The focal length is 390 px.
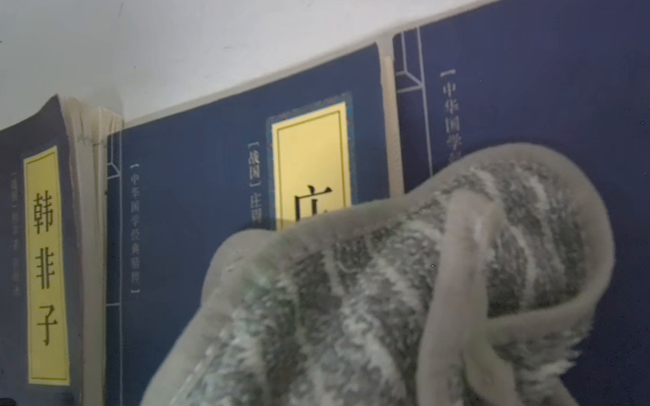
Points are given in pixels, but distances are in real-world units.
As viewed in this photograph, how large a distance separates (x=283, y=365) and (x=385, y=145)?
0.240 feet

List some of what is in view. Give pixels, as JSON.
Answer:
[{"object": "grey fluffy cloth", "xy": [383, 336]}]

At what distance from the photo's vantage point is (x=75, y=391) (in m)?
0.191

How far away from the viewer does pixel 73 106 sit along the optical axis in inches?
8.45

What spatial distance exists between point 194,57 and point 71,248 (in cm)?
9.6

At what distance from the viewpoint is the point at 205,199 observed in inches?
6.66

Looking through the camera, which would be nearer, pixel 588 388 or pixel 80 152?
pixel 588 388

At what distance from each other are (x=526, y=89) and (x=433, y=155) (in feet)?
0.105

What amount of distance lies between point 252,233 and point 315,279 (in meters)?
0.072

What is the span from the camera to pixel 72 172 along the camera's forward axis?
0.204 meters

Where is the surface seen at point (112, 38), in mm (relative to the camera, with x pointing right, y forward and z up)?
(-94, 212, 70)

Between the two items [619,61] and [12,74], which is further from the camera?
[12,74]

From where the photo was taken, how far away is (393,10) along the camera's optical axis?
0.470ft

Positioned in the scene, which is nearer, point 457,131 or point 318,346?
point 318,346

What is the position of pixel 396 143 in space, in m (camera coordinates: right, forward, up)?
(0.024, 0.127, 0.018)

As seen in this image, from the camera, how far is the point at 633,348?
0.084 metres

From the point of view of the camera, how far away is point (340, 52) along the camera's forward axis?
14.9cm

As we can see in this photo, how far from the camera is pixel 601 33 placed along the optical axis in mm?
96
